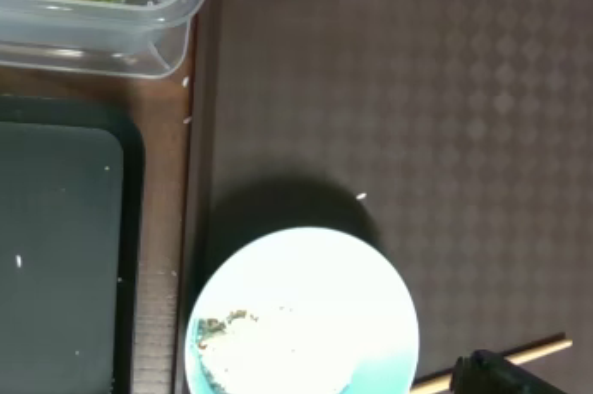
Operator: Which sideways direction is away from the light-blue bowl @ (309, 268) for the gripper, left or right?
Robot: Left.
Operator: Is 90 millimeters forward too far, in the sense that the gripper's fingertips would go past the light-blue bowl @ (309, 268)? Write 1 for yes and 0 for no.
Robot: 0
